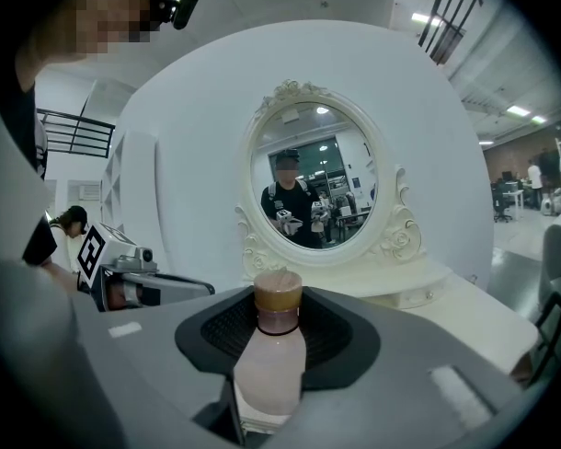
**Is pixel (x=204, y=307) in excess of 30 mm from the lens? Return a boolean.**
true

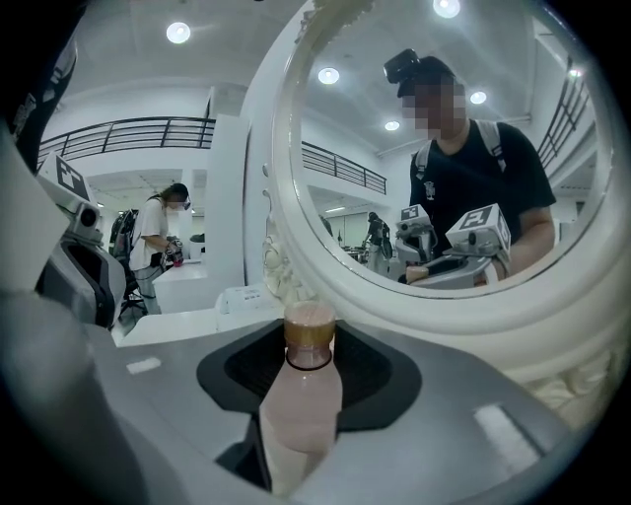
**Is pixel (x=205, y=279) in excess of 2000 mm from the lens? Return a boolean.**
false

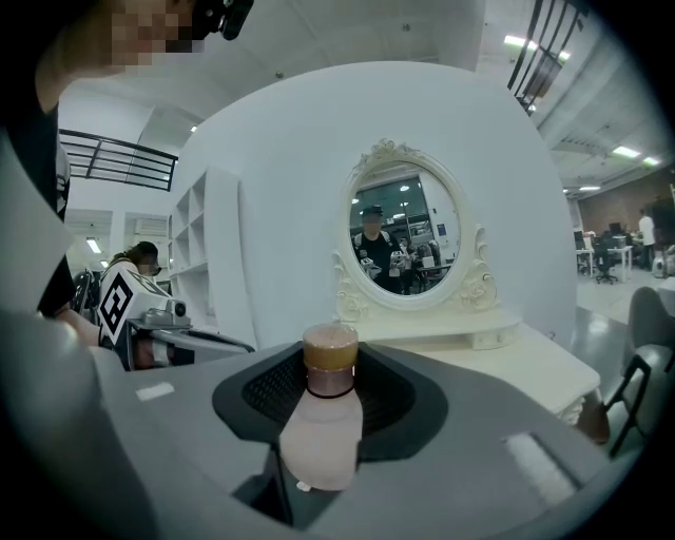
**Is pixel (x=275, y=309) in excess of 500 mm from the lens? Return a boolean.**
true

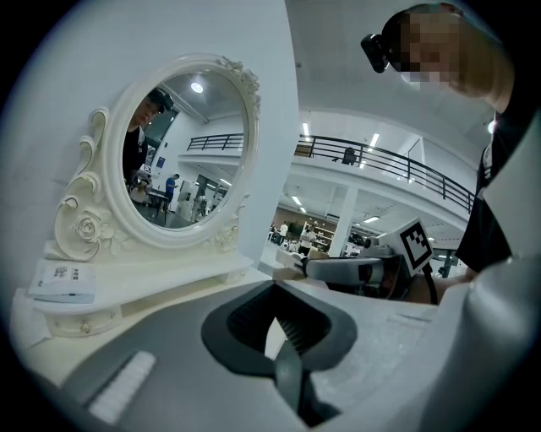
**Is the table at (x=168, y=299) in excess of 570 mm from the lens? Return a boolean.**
false

